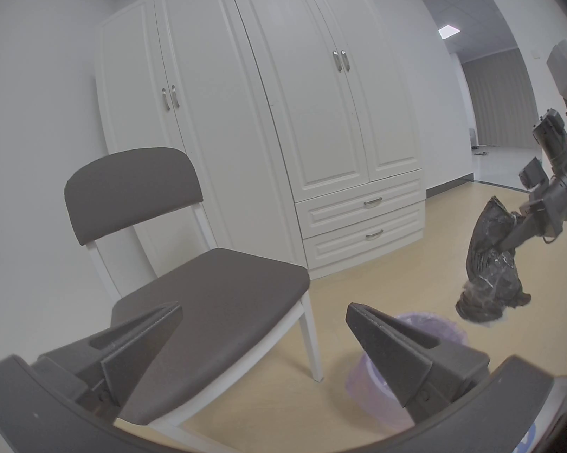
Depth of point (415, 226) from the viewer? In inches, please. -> 39.0
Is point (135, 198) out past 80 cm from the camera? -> No.
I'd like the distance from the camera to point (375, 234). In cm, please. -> 95.5
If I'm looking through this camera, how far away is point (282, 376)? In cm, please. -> 51.8
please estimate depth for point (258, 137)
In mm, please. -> 710
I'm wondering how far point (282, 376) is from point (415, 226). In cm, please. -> 105.4
